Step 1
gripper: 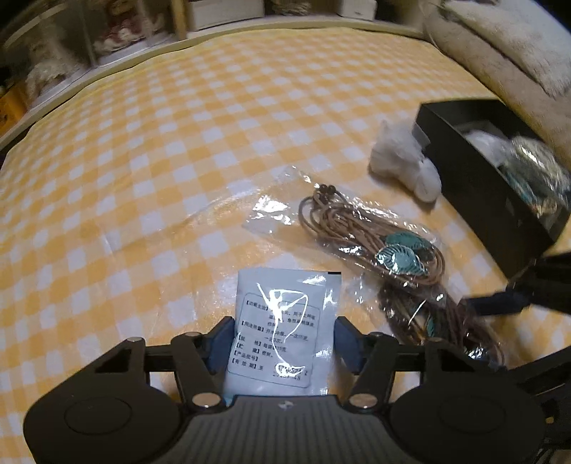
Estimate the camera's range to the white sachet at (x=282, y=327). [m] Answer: about 0.139 meters
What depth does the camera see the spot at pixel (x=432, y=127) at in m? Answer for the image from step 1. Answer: about 0.199 meters
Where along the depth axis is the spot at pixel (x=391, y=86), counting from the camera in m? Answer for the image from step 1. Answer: about 0.315 meters
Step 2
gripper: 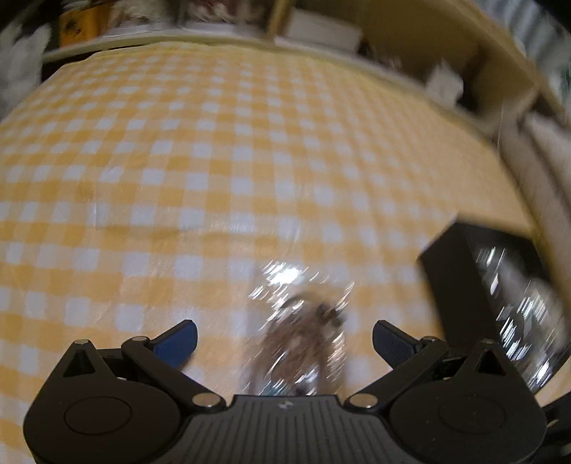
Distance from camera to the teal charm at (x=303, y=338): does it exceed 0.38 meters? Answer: no
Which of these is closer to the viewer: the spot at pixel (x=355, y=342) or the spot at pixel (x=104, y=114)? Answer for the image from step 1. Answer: the spot at pixel (x=355, y=342)
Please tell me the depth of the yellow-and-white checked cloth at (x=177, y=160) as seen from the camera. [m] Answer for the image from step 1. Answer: about 0.225 meters
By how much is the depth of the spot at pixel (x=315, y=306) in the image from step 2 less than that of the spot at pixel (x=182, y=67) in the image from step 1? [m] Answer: 0.143 meters
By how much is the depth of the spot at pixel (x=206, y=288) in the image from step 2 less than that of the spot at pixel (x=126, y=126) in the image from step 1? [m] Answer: 0.087 meters
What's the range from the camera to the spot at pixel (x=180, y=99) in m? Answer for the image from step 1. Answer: about 0.275 meters
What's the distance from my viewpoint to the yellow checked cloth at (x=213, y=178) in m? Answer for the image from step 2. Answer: about 0.203 meters
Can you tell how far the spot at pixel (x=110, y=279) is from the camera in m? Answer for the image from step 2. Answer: about 0.144 meters
